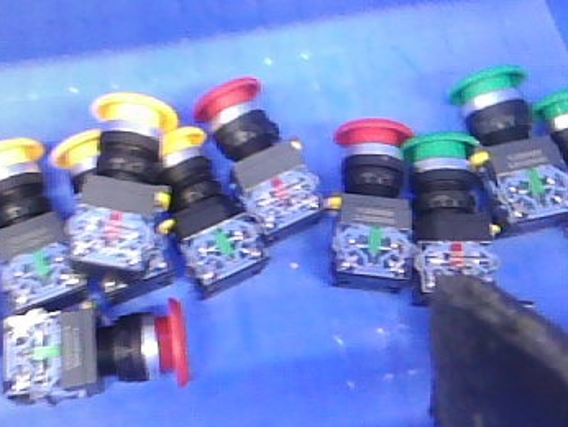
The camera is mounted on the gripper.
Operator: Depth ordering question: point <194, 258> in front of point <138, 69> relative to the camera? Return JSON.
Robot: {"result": true}
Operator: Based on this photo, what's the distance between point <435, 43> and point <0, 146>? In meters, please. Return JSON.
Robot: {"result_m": 0.235}
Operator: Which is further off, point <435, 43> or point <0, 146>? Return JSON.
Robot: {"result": "point <435, 43>"}
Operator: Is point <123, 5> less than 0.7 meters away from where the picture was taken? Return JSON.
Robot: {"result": true}
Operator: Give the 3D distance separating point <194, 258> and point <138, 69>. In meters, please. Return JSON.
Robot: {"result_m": 0.116}
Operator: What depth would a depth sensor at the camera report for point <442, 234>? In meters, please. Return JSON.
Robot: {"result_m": 0.373}
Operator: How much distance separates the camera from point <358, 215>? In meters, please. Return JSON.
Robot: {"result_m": 0.373}
